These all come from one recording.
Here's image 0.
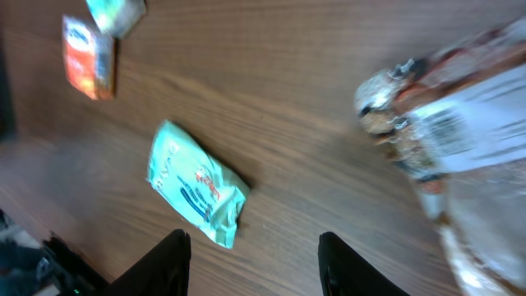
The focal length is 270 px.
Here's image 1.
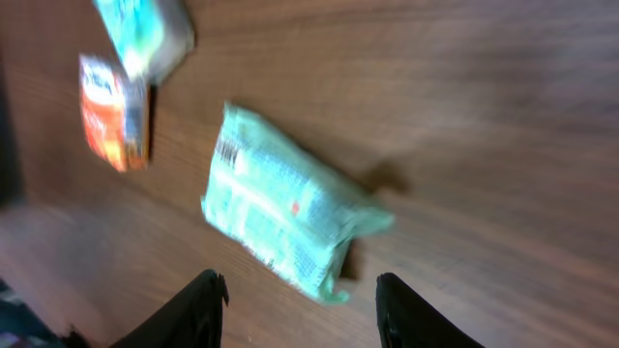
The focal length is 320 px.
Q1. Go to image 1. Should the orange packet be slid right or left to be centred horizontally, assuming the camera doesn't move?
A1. right

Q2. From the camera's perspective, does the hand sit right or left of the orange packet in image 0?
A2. right

